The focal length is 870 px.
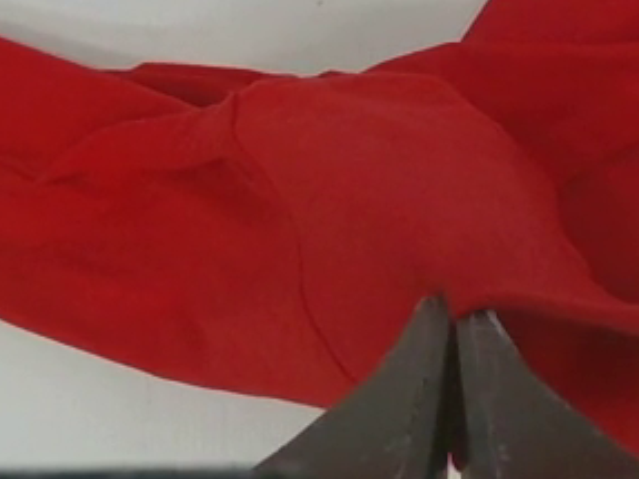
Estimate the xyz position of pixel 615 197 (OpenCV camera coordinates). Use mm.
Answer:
(128, -18, 363)

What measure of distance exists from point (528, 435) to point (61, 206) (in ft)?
1.223

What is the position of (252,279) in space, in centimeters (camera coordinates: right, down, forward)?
(-2.8, 1.7, 38.6)

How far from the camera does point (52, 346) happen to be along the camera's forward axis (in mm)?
456

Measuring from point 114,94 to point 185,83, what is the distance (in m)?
0.033

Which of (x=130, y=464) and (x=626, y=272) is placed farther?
(x=130, y=464)

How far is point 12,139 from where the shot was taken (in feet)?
1.453

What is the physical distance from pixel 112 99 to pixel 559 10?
0.683 ft

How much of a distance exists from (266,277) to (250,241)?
17mm

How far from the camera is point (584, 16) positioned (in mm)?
365

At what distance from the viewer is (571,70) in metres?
0.355

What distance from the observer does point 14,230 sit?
0.443 meters

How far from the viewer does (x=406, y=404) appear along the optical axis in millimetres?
96

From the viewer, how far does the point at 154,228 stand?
40.8cm

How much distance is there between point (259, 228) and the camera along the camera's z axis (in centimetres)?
38.2

